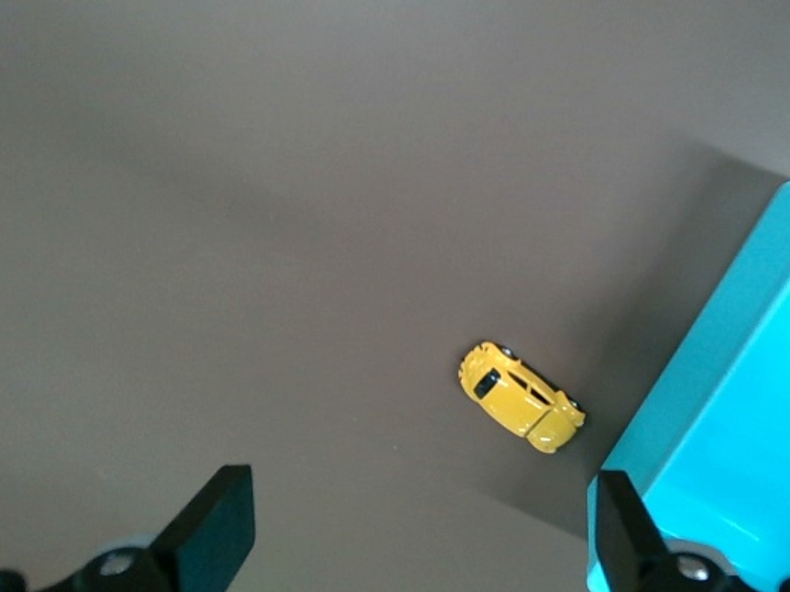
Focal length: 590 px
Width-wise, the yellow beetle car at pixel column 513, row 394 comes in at 47 millimeters.
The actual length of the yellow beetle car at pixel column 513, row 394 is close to 104 millimeters.
